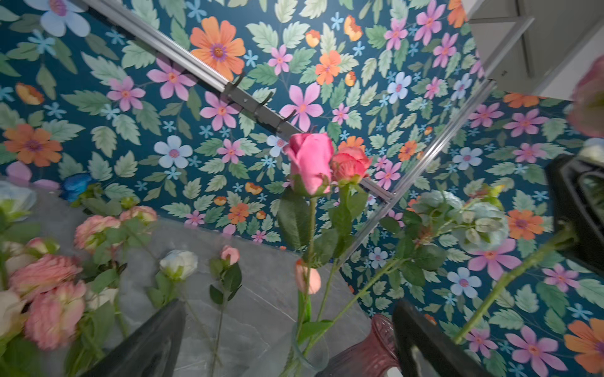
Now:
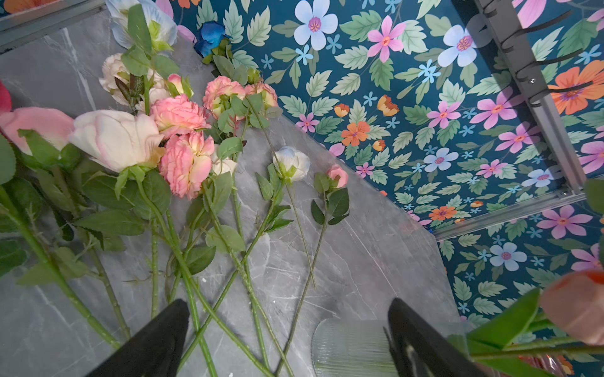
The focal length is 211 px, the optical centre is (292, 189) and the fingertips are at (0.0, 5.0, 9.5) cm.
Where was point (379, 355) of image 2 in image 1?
out of view
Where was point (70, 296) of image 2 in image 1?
out of view
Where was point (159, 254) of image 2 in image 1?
out of view
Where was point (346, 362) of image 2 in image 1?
out of view
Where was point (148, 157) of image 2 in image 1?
[9, 328]
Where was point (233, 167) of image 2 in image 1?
[114, 294]
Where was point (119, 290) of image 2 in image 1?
out of view
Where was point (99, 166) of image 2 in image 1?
out of view
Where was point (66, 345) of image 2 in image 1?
out of view
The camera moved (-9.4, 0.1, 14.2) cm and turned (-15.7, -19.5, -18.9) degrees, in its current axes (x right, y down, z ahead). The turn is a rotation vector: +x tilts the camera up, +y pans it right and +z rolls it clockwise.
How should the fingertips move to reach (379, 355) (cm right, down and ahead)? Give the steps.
Match in image 1: out of view, so can't triangulate
Depth by eye ≈ 25.1 cm
Right of the camera ≈ 10.4 cm
Down from the camera ≈ 18.6 cm
Offset = (right, down, depth) − fingertips = (10.4, 18.6, 25.1) − (0.0, 5.0, 9.5) = (10.4, 13.6, 15.6) cm
Would the fingertips close on that exact spot? no
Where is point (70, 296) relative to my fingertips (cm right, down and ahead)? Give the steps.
Match in image 1: out of view, so can't triangulate
Depth by eye ≈ 17.9 cm
Right of the camera ≈ -18.9 cm
Down from the camera ≈ 8.5 cm
Offset = (right, down, depth) − fingertips = (-18.9, 8.5, 17.9) − (0.0, 5.0, 9.5) = (-18.9, 3.5, 8.4) cm
Would the fingertips close on that exact spot? no
